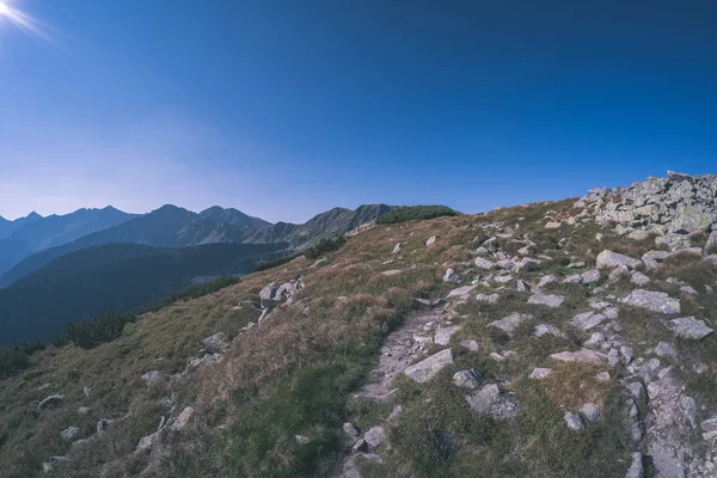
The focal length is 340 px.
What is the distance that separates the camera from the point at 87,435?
11.9 m

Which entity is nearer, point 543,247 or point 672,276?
point 672,276

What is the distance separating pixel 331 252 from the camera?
34.4 metres

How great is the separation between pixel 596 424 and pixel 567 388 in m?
0.87

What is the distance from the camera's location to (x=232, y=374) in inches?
434

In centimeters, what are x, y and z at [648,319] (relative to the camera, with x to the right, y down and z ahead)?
(811, 226, 953)

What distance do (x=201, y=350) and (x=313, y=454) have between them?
10.7 meters

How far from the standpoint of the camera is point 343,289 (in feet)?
58.3

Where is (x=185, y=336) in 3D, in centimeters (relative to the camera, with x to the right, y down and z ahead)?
(-902, 509, 1780)

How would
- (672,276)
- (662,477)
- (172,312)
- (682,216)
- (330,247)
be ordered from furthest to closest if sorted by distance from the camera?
(330,247), (172,312), (682,216), (672,276), (662,477)

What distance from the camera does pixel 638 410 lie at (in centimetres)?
696

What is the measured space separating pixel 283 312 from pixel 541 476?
12622 mm

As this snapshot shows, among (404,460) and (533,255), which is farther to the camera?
(533,255)

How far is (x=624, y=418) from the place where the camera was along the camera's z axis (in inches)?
271

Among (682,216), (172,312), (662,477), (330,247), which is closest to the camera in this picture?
(662,477)

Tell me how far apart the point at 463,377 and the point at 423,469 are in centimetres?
253

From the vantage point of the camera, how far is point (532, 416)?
7289 mm

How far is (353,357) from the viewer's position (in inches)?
424

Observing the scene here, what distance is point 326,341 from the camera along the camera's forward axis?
11.8 metres

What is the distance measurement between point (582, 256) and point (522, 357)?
9336mm

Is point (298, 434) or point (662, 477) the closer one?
point (662, 477)

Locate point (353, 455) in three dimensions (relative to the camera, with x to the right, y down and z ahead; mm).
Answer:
(-118, 4768, 7488)

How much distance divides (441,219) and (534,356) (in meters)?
29.7
